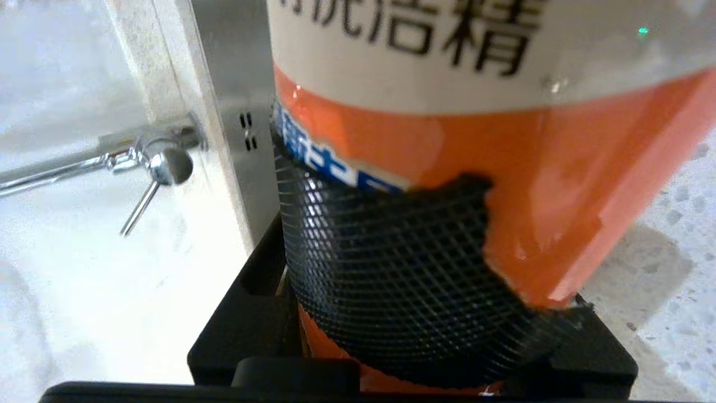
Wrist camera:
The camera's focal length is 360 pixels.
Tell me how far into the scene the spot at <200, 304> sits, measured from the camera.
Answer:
0.644 m
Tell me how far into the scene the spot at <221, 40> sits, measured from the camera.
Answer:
0.396 m
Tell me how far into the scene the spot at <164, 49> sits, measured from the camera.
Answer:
0.402 m
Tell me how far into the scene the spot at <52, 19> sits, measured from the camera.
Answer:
0.375 m
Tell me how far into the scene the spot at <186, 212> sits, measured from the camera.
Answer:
0.554 m
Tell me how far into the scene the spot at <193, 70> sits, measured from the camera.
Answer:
0.393 m
